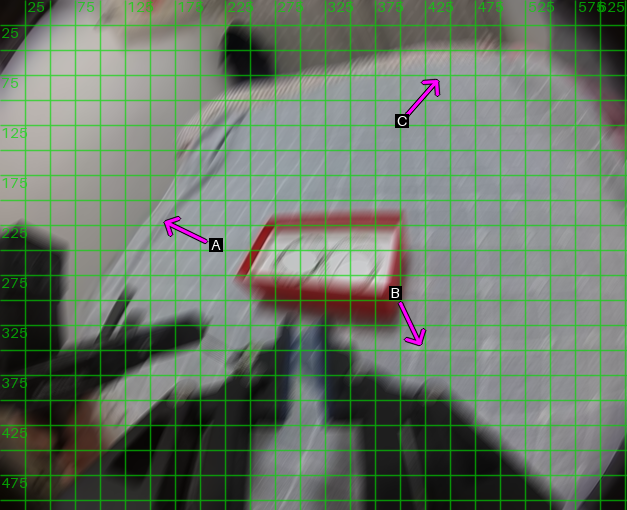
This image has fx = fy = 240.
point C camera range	46.9 cm
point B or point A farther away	Point A
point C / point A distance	93.8 cm
